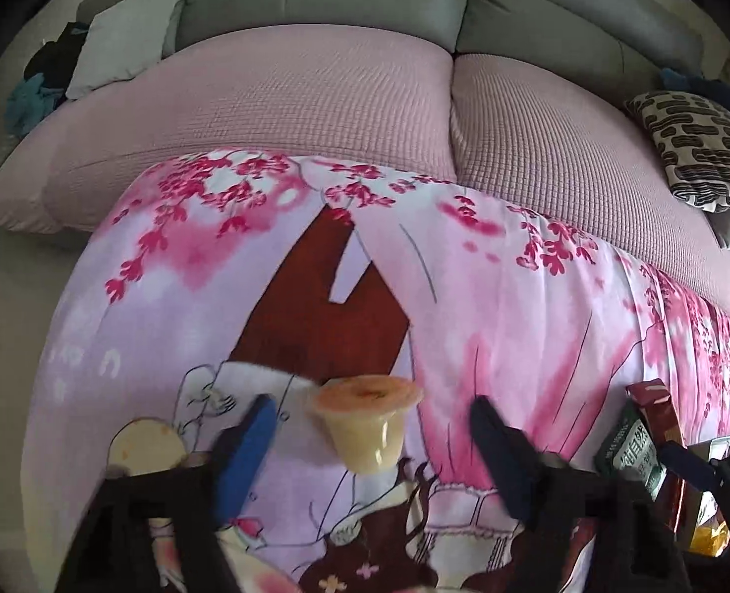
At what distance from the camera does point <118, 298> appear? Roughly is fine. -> 15 cm
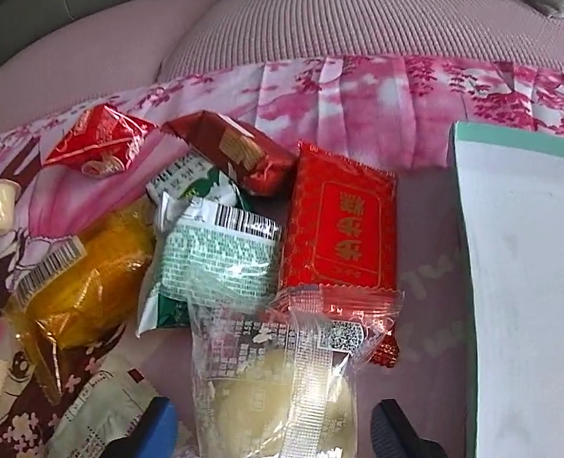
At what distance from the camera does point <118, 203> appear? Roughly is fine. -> 25 cm
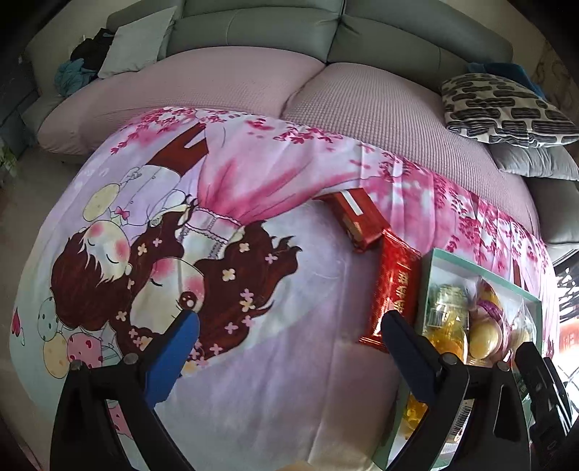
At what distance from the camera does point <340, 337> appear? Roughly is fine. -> 18 cm
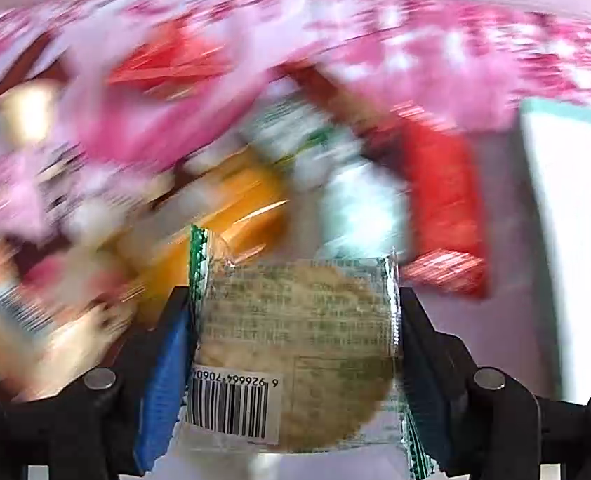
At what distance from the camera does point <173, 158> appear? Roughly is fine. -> 26 cm
